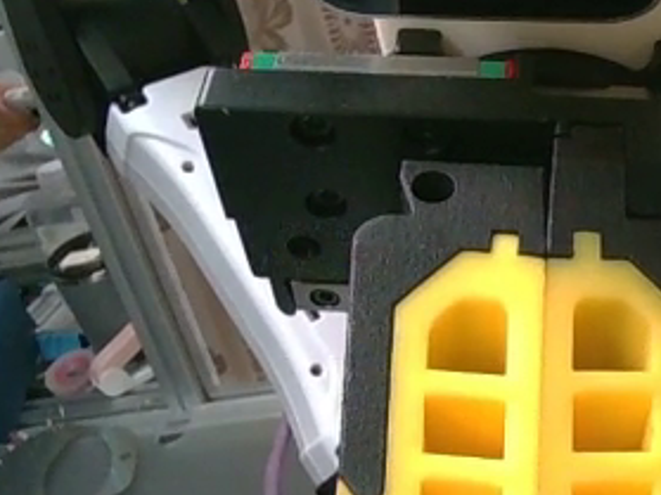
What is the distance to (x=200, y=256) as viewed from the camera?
44.9 centimetres

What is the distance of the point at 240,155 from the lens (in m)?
0.144

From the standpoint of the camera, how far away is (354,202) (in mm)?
149

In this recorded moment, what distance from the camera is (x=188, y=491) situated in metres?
0.693

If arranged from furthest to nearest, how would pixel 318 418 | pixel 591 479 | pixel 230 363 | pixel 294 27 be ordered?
pixel 230 363
pixel 294 27
pixel 318 418
pixel 591 479

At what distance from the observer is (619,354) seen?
12.0 centimetres

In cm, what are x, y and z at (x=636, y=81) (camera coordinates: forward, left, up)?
(14.4, -4.8, 2.6)

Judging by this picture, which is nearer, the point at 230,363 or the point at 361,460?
the point at 361,460

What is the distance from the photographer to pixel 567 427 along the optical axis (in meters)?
0.112

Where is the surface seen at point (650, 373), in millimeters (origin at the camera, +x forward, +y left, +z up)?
(113, -41, -16)

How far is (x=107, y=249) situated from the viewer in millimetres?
760

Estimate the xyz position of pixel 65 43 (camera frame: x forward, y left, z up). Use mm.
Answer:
(440, 112, 87)

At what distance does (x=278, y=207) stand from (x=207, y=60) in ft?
1.086

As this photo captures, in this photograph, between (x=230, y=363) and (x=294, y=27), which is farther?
(x=230, y=363)

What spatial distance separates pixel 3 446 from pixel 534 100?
2.542 ft

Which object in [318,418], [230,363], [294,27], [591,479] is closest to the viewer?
[591,479]

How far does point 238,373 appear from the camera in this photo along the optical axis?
816 millimetres

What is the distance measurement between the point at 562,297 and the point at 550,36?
0.050 m

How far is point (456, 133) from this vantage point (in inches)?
5.30

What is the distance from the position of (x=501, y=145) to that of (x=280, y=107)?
32mm

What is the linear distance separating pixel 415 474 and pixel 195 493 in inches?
23.78

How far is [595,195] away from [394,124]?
0.031 m

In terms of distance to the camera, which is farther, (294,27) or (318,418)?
(294,27)
